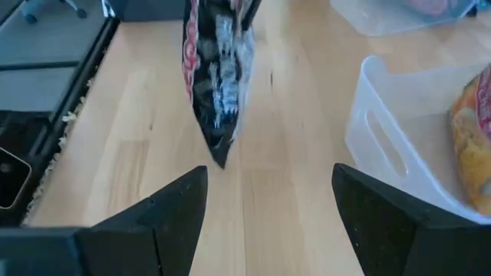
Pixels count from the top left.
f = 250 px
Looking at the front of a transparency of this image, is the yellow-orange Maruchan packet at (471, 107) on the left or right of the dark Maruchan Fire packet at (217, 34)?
right
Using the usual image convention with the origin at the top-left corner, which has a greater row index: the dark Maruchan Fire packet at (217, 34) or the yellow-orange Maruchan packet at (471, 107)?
the yellow-orange Maruchan packet
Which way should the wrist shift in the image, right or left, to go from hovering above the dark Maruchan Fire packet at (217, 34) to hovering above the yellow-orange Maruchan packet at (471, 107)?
right
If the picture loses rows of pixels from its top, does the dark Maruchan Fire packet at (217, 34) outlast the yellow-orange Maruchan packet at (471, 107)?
no
